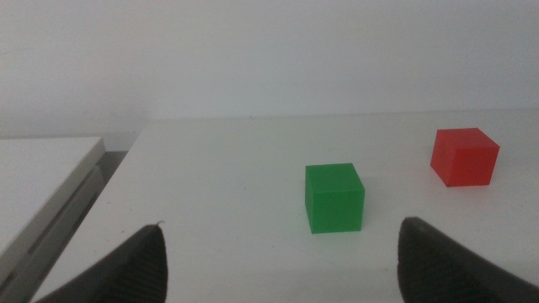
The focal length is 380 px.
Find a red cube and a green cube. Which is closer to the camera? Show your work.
Red cube: at (463, 157), depth ≈ 42.4 cm
Green cube: at (334, 198), depth ≈ 35.8 cm
Compare the depths: 35.8 < 42.4
Closer to the camera: green cube
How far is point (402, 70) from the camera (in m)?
0.61
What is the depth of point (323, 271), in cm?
33.7
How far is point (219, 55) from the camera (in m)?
0.60
